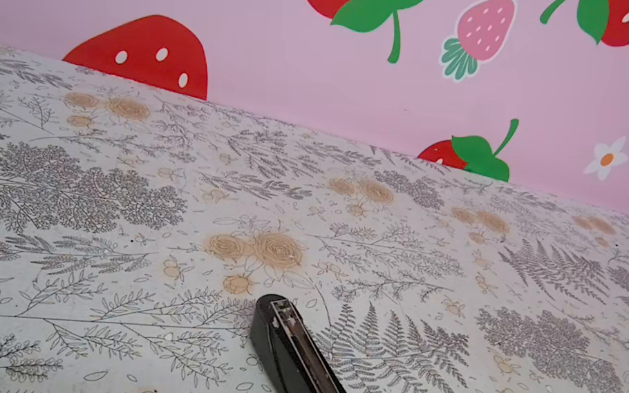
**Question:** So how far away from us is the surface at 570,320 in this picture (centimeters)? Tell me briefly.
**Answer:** 42.5 centimeters, roughly.

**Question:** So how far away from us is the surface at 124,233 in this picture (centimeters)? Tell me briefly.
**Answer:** 33.3 centimeters, roughly.

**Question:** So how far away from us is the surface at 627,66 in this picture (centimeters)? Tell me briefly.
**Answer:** 64.5 centimeters, roughly.

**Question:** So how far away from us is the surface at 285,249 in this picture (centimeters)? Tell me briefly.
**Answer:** 37.5 centimeters, roughly.

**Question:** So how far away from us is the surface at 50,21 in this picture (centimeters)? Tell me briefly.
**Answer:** 53.6 centimeters, roughly.

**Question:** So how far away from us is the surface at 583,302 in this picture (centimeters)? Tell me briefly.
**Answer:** 45.8 centimeters, roughly.

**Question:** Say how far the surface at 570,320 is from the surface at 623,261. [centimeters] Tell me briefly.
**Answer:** About 20.8 centimeters.

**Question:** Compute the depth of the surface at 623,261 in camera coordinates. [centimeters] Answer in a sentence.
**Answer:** The depth is 57.3 centimeters.

